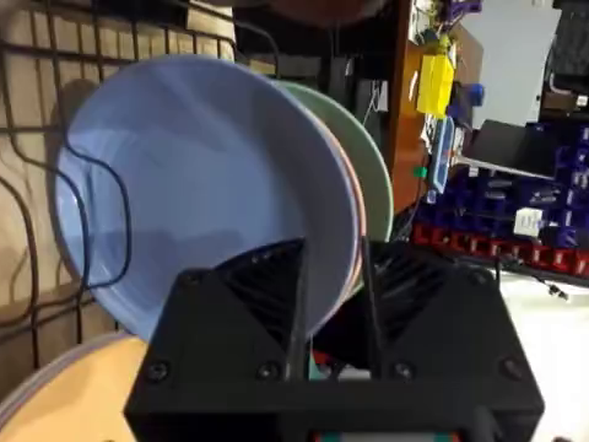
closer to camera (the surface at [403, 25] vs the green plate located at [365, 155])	the green plate located at [365, 155]
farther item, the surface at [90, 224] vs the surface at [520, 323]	the surface at [520, 323]
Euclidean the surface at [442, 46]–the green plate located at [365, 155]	1.27 m
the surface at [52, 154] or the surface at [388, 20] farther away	the surface at [388, 20]
